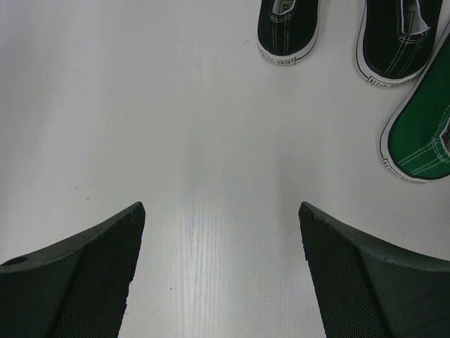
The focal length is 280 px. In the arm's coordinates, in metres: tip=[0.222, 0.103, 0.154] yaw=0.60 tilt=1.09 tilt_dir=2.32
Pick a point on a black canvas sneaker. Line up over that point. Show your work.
Black canvas sneaker: at (288, 24)
Where the gripper would land: (259, 216)
Error right in the image ≈ 0.043 m
Error up in the image ≈ 0.167 m
Image right, in the arm's axes = (cos(yaw), sin(yaw)) = (cos(0.60), sin(0.60)) = (0.825, 0.565)
Image up, in the arm's axes = (-sin(yaw), cos(yaw)) = (-0.565, 0.825)
Move = error right * image right + error up * image up = 0.043 * (0.825, 0.565) + 0.167 * (-0.565, 0.825) = (-0.059, 0.162) m
Target = tip + move = (0.222, 0.103) + (-0.059, 0.162) = (0.163, 0.265) m
Distance to move = sqrt((-0.059)^2 + 0.162^2) = 0.172 m
Lined up to begin with (within 0.02 m)? 0.172 >= 0.02, so no
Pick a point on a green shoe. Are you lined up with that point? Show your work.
Green shoe: at (415, 142)
Where the gripper would land: (259, 216)
Error right in the image ≈ 0.132 m
Error up in the image ≈ 0.051 m
Image right, in the arm's axes = (cos(yaw), sin(yaw)) = (cos(0.60), sin(0.60)) = (0.825, 0.565)
Image up, in the arm's axes = (-sin(yaw), cos(yaw)) = (-0.565, 0.825)
Move = error right * image right + error up * image up = 0.132 * (0.825, 0.565) + 0.051 * (-0.565, 0.825) = (0.080, 0.117) m
Target = tip + move = (0.222, 0.103) + (0.080, 0.117) = (0.302, 0.220) m
Distance to move = sqrt(0.080^2 + 0.117^2) = 0.142 m
Lined up (within 0.02 m)? 0.142 >= 0.02, so no
